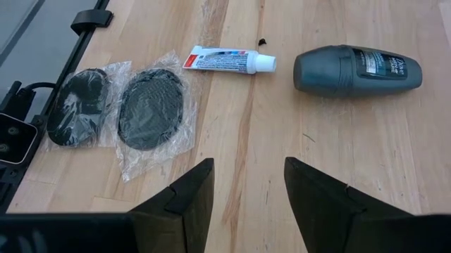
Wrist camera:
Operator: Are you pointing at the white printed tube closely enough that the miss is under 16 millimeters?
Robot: No
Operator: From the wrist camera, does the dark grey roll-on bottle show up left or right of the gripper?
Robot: Right
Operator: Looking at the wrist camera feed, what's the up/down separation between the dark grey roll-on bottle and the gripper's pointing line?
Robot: Up 34 millimeters
